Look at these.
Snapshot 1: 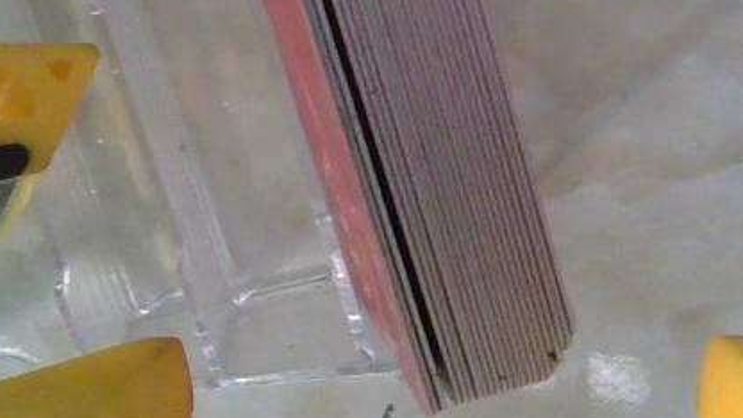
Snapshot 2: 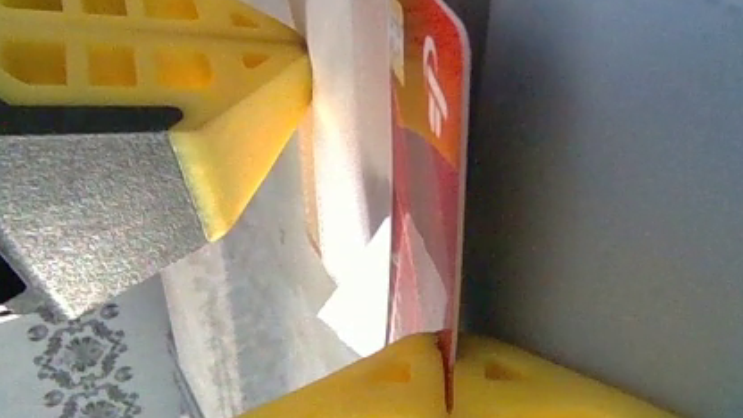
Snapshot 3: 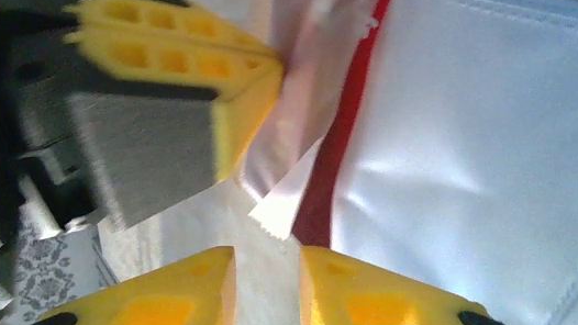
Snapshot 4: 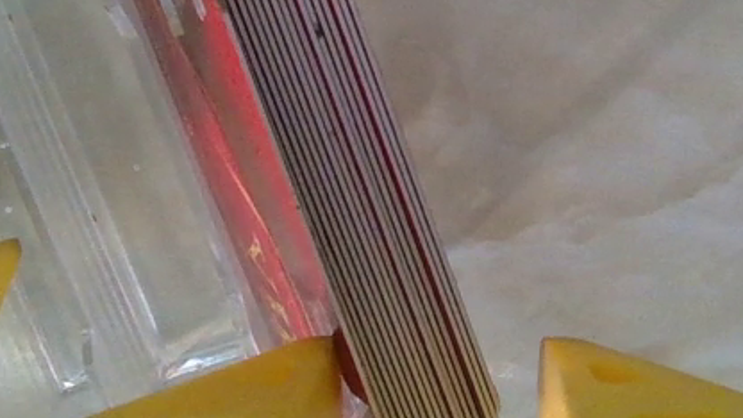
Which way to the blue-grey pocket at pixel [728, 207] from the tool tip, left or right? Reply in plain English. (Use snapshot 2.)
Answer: My answer: right.
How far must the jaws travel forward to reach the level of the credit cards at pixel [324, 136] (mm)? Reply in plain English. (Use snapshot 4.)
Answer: 6 mm from the fingertips.
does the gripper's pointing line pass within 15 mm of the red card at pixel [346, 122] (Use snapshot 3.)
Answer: No.
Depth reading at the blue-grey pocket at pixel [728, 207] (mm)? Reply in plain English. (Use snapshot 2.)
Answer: The camera is 67 mm from the blue-grey pocket at pixel [728, 207].
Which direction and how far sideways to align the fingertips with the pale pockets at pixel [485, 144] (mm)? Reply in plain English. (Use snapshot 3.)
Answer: My estimate is 49 mm right.
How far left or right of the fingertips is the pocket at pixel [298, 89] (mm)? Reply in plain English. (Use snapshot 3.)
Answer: 11 mm right.
